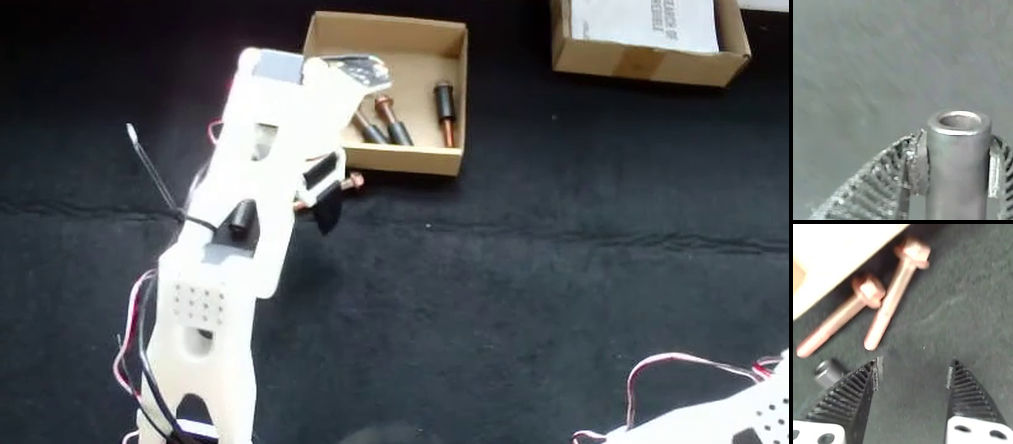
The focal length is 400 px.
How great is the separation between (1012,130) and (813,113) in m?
0.102

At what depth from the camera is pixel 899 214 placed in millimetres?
101

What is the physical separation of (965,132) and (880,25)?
0.102 metres

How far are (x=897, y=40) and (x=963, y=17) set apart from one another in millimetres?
35

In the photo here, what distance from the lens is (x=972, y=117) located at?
0.131 metres

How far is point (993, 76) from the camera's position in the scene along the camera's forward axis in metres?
0.201

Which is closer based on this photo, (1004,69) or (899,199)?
(899,199)

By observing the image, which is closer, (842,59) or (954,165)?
(954,165)

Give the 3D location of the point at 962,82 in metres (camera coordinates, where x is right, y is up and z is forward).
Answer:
(0.030, 0.014, 0.203)

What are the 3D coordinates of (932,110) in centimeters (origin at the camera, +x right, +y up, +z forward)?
(1.5, 0.0, 20.8)

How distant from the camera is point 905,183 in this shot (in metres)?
0.114

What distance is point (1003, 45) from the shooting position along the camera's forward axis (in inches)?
7.75

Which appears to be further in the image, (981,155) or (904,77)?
(904,77)

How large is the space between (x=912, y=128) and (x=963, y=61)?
4.4 centimetres

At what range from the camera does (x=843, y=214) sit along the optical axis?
0.324 ft

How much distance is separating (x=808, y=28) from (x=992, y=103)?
98mm

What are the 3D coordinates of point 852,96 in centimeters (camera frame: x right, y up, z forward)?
(-2.5, 0.7, 21.2)

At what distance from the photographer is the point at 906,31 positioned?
0.201m

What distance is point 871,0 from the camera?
0.201 m

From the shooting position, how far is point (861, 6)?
0.202 meters
